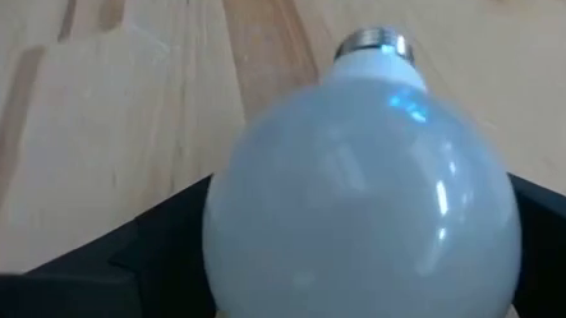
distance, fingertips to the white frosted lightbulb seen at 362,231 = 4.6 centimetres
